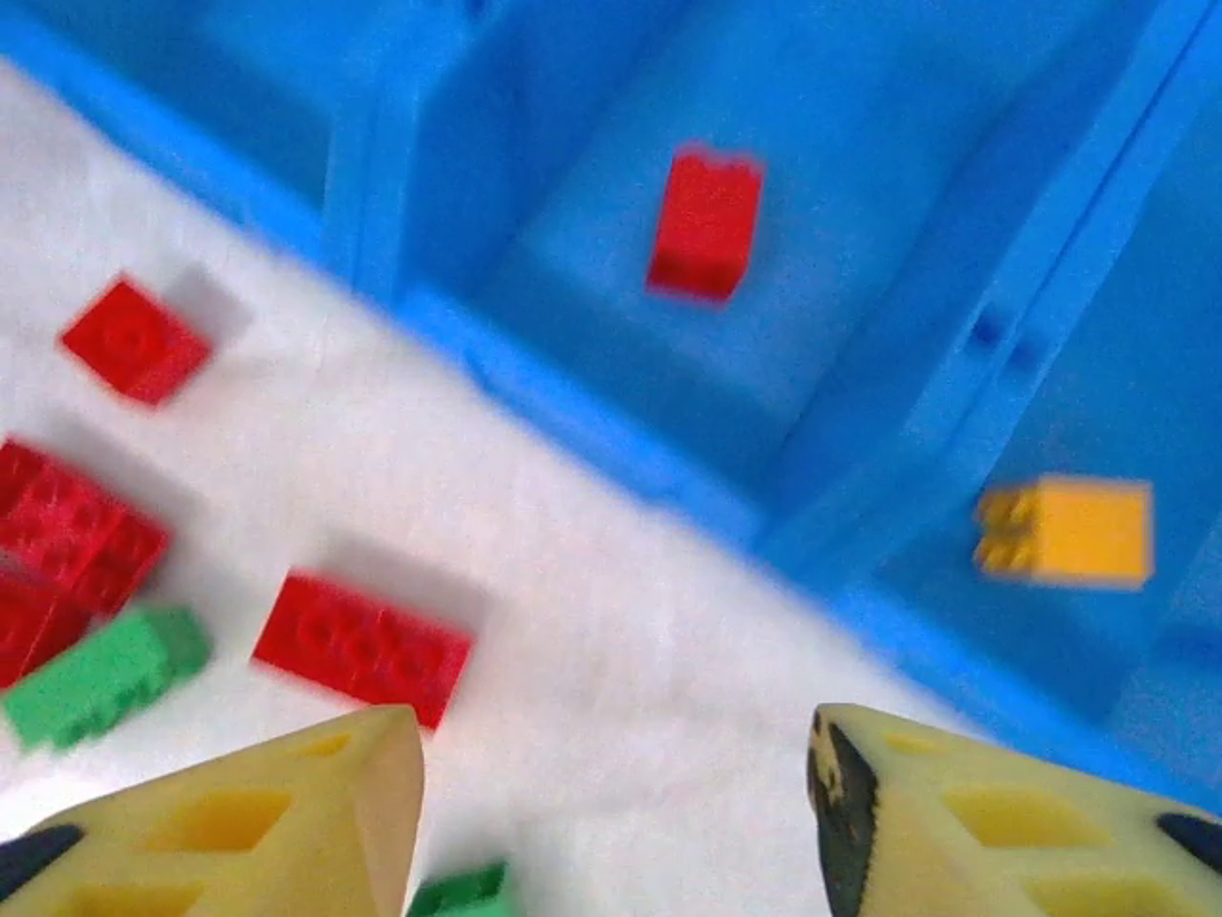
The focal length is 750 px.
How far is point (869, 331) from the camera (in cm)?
26.3
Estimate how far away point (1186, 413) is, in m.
0.286
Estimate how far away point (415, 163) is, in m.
0.183
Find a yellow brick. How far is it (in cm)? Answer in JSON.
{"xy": [1066, 532], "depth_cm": 24.5}
